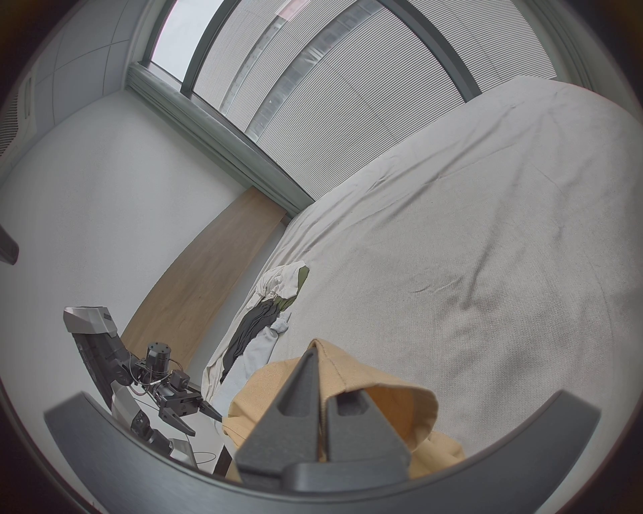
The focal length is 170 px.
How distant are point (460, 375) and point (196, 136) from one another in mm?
1908

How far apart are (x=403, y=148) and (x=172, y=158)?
166.1cm

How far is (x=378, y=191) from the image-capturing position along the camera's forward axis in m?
0.595

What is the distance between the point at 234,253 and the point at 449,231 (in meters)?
1.167

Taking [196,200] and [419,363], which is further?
[196,200]

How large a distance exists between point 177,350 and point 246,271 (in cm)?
66.4

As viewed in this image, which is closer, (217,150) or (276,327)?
(276,327)

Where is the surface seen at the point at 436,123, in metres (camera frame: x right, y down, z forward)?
(0.569, -0.660, 0.622)

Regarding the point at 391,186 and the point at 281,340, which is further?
the point at 391,186

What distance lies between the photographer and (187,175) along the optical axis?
1082mm

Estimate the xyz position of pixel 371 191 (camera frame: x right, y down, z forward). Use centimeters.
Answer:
(19.8, -25.9, 64.1)

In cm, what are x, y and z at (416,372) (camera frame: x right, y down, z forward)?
(12.0, 14.5, 17.7)

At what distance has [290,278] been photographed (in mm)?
611

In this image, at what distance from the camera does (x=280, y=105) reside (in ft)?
3.198

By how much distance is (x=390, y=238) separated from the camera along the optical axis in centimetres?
38.6

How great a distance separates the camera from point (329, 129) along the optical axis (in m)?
1.020

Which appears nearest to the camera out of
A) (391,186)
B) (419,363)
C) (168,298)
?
(419,363)

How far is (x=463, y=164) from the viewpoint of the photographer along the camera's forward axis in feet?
1.064

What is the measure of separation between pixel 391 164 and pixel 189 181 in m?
1.408

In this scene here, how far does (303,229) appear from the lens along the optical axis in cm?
103.4

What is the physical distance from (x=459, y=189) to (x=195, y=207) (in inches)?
57.33

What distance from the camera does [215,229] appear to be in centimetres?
107.0

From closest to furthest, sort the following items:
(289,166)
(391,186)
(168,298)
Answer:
1. (391,186)
2. (168,298)
3. (289,166)
